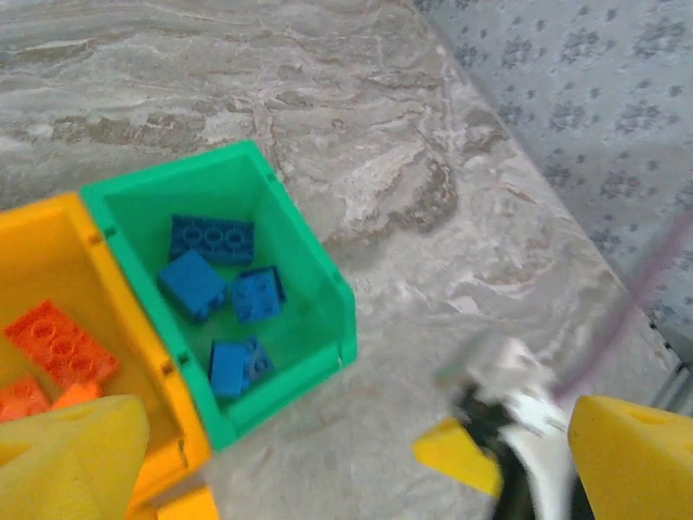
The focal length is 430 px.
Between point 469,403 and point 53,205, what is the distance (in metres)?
0.252

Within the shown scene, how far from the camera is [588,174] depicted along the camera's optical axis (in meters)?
0.584

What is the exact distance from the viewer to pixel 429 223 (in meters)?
0.452

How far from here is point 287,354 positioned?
33.8 cm

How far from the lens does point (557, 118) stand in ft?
1.927

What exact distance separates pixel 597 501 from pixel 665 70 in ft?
1.824

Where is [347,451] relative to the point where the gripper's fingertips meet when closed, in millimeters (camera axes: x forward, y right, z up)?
(237, -5, -114)

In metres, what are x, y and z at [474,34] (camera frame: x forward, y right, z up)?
(0.631, 0.184, 0.339)

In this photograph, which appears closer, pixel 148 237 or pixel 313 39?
pixel 148 237

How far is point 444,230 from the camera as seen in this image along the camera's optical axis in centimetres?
45.6

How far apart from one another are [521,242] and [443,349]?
0.589 ft

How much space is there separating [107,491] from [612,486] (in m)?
0.096

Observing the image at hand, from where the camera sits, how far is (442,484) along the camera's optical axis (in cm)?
34.7

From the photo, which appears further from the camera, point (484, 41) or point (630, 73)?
point (484, 41)

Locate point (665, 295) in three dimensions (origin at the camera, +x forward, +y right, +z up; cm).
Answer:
(56.7, 42.3, -4.7)

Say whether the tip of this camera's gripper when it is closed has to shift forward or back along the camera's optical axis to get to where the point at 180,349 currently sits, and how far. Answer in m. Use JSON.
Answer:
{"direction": "forward", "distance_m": 0.146}

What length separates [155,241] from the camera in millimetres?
332

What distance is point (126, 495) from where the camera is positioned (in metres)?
0.087

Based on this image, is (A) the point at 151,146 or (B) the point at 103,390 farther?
(A) the point at 151,146

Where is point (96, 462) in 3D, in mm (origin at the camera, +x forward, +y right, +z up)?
(77, -47, -37)

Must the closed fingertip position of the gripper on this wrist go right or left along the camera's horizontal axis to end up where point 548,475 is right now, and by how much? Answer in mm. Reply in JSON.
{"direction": "right", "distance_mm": 86}

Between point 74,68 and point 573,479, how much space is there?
0.471 metres

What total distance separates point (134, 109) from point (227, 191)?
0.133 meters

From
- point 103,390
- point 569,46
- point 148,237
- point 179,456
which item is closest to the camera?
point 179,456

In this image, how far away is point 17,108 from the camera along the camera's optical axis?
338 millimetres

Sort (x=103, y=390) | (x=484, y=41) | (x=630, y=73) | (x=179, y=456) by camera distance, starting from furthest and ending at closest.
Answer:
(x=484, y=41) > (x=630, y=73) > (x=103, y=390) > (x=179, y=456)

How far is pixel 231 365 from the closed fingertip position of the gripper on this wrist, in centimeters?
19.4
